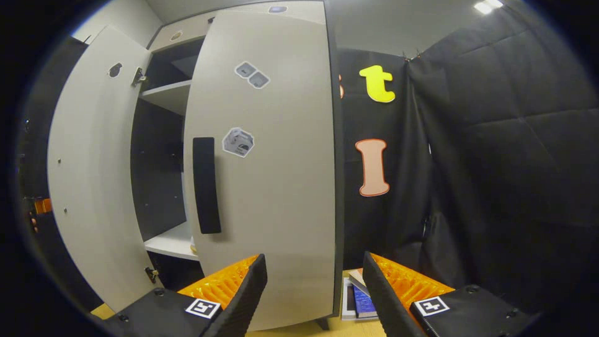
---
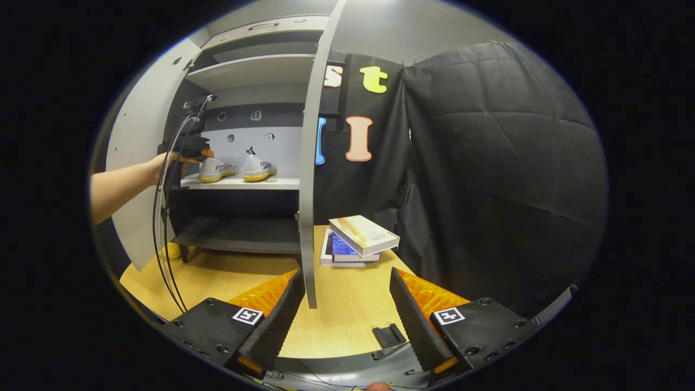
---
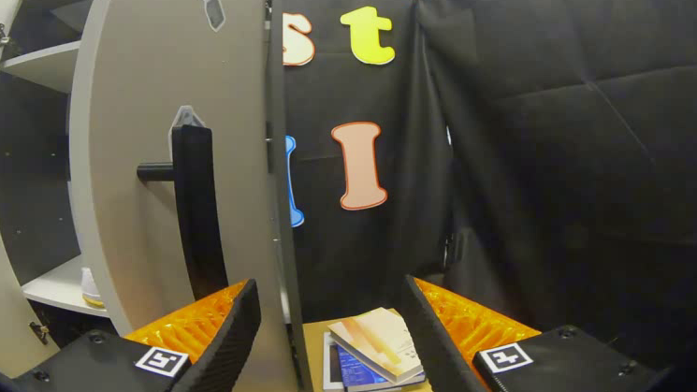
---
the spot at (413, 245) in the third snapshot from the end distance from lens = 87.3 cm.
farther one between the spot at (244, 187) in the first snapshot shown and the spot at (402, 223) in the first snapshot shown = The spot at (402, 223) in the first snapshot shown.
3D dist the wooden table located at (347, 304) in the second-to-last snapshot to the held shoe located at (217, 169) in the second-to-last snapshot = 61.1 cm.
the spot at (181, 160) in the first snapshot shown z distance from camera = 66.4 cm.
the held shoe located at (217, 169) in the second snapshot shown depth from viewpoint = 36.7 cm.
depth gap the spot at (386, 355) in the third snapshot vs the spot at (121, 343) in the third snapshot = 49.8 cm.
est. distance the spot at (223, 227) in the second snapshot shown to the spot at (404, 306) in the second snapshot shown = 67.8 cm.
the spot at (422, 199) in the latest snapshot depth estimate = 103.7 cm.
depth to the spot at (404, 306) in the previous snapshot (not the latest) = 9.4 cm.
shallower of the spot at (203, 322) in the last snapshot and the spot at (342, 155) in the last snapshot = The spot at (203, 322) in the last snapshot.
